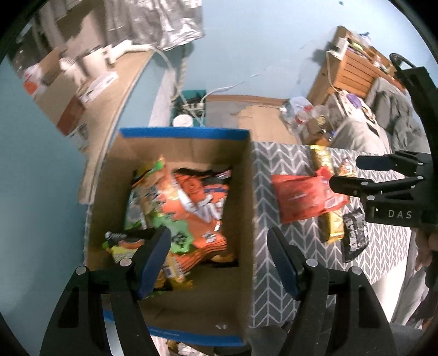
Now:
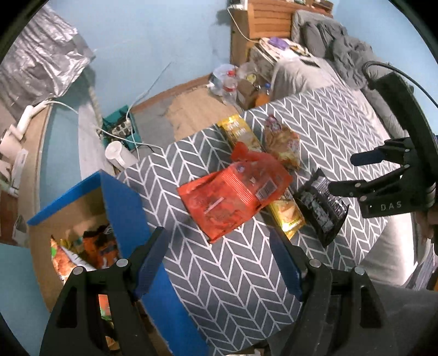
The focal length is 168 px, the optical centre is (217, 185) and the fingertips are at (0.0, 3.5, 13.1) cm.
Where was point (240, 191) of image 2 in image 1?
[319, 195]
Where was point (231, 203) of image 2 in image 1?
[310, 200]
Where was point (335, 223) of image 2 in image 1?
[358, 248]
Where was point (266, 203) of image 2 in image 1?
[327, 211]
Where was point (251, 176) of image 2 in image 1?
[328, 189]
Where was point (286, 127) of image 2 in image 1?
[354, 170]
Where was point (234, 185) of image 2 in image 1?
[317, 189]
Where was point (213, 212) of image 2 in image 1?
[295, 201]
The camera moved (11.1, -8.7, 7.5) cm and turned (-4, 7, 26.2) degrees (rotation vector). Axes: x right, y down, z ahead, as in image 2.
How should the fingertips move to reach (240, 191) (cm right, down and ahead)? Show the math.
Same point in image 1: (319, 195)
Lens distortion: too large to triangulate
Estimated depth ≈ 21.9 cm
Right of the camera ≈ 2.9 cm
Down from the camera ≈ 0.9 cm
Offset = (right, down, depth) - fingertips = (2.9, 0.9, 21.9) - (0.0, 3.5, 13.1) = (2.9, -2.6, 8.8) cm
Between the fingers? no
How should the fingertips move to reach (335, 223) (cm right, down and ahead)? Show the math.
Same point in image 1: (358, 248)
Lens distortion: too large to triangulate
Estimated depth ≈ 22.0 cm
Right of the camera ≈ 19.3 cm
Down from the camera ≈ 6.3 cm
Offset = (right, down, depth) - fingertips = (19.3, 6.3, 22.0) - (0.0, 3.5, 13.1) = (19.3, 2.8, 8.9) cm
Between the fingers? no
